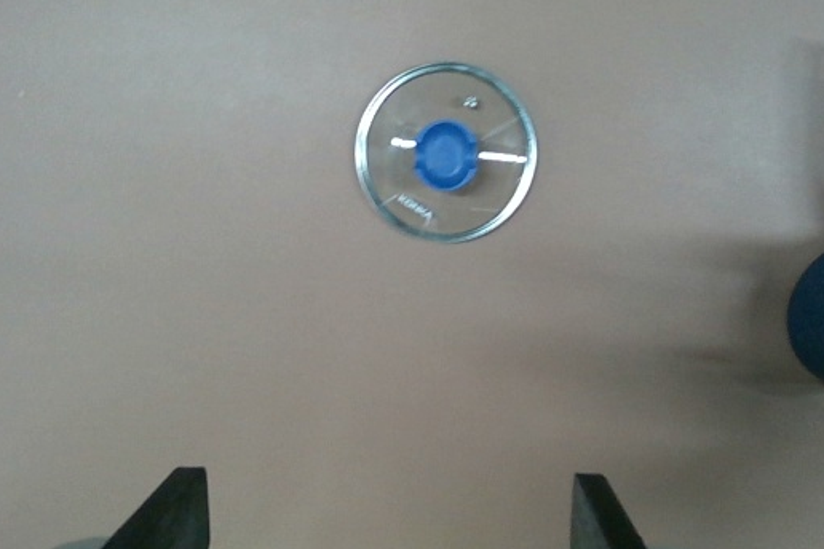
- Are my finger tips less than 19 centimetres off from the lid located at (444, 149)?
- no
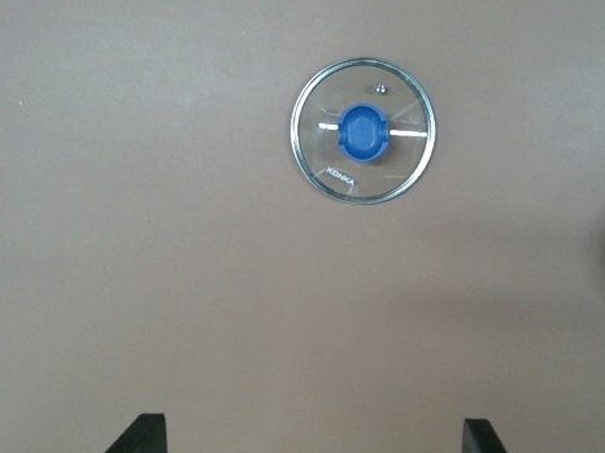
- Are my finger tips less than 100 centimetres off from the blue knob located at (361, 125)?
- yes
